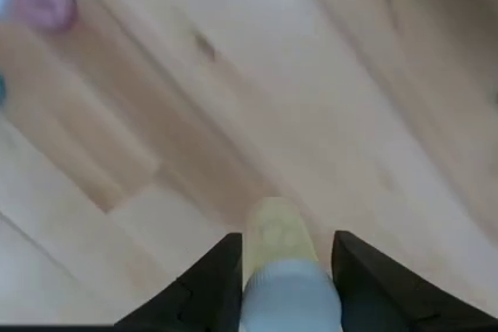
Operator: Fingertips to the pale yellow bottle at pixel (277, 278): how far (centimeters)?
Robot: Roughly 2.1 cm.
